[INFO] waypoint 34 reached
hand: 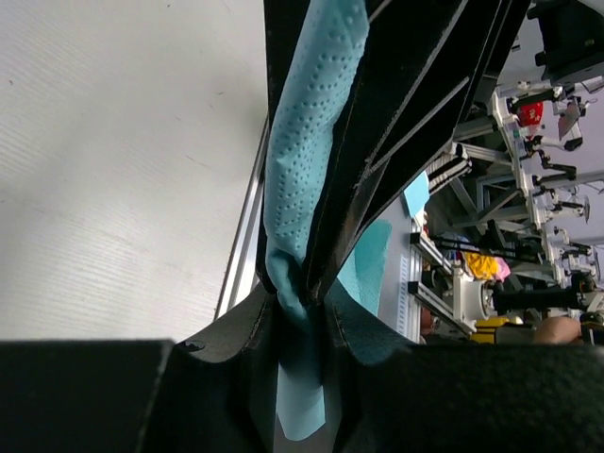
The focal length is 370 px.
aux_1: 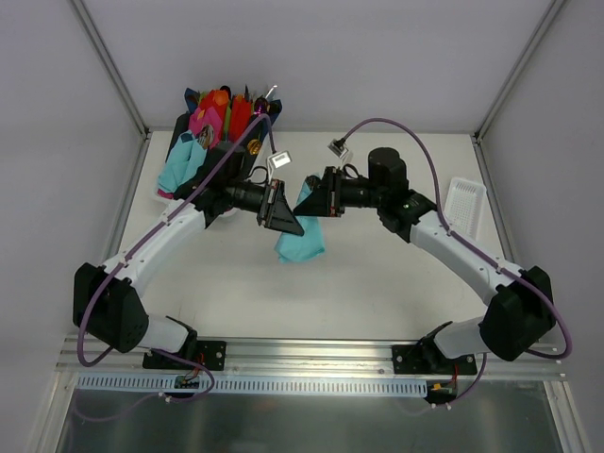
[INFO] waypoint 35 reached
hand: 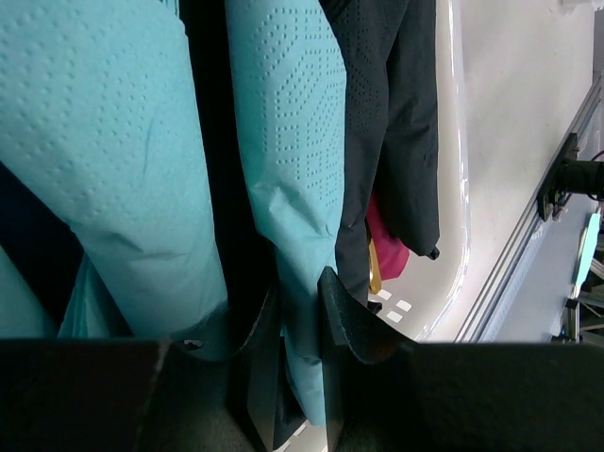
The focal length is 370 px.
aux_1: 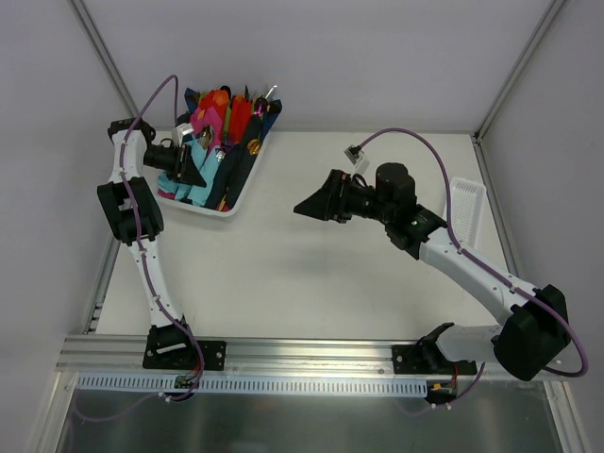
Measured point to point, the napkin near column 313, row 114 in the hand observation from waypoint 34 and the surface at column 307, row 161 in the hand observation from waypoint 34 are 11 mm apart.
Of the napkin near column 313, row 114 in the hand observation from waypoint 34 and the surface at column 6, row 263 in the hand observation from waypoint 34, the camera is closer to the napkin near column 313, row 114 in the hand observation from waypoint 34.
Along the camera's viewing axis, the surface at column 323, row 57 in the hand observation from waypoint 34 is 69 mm out.
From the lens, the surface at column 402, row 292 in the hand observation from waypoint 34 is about 833 mm away.
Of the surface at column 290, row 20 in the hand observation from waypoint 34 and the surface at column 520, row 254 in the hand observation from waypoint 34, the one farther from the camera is the surface at column 520, row 254 in the hand observation from waypoint 34.
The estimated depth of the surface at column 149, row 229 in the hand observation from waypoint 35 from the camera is 68 mm.
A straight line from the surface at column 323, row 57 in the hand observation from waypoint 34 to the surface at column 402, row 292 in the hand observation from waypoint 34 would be 812 mm long.
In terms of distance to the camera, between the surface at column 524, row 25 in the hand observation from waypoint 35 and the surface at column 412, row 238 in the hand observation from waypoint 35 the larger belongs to the surface at column 524, row 25 in the hand observation from waypoint 35.
